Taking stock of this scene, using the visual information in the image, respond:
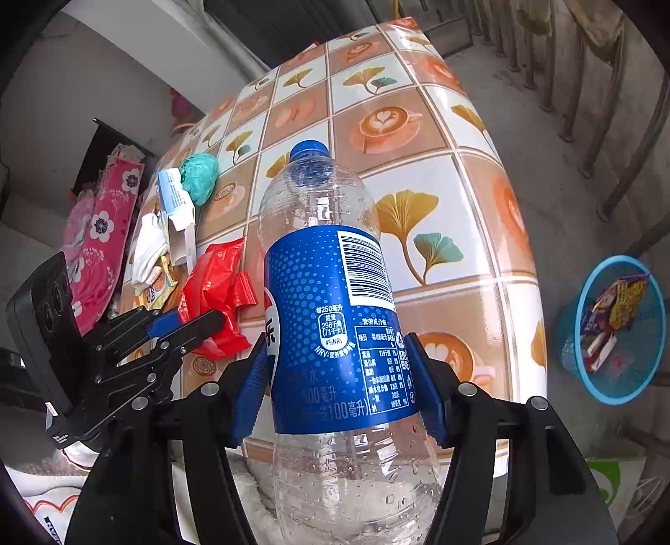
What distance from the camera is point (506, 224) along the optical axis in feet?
0.448

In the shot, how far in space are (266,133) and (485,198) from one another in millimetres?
266

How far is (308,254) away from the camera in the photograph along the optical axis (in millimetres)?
95

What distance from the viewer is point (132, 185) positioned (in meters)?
1.605

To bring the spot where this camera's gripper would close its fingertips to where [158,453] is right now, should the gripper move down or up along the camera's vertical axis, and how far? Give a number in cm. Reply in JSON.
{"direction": "down", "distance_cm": 1.7}

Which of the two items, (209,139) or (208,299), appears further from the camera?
(209,139)

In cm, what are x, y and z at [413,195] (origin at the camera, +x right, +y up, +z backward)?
(4.8, 5.4, -16.4)

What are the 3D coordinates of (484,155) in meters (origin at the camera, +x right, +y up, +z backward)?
(0.107, 0.090, -0.156)

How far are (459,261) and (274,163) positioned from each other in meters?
0.210

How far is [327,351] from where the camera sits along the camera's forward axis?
81 mm

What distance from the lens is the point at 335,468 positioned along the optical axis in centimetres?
6.9

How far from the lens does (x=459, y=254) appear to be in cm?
14.0

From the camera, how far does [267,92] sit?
1.088 ft

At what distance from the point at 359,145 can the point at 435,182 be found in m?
0.080

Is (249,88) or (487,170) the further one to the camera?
(249,88)

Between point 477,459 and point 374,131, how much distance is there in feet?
0.756

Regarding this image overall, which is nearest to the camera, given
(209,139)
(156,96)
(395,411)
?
(395,411)

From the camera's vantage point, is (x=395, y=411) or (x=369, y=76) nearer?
(x=395, y=411)

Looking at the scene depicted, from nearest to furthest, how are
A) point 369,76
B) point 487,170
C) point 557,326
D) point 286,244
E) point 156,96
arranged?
point 286,244, point 487,170, point 369,76, point 557,326, point 156,96

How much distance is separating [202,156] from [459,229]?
0.950 feet

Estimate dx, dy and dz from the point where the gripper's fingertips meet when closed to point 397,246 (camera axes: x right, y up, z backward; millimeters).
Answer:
(34, 55, -29)

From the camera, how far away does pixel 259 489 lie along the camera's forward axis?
204 millimetres

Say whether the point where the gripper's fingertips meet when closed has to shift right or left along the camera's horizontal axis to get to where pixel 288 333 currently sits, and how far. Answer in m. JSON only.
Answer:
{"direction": "left", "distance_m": 0.020}

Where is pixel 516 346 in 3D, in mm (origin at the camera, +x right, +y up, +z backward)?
(95, -39, -113)

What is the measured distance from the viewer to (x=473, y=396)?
0.214 ft

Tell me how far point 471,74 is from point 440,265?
1.105 metres

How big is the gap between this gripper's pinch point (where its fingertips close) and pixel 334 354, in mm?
50
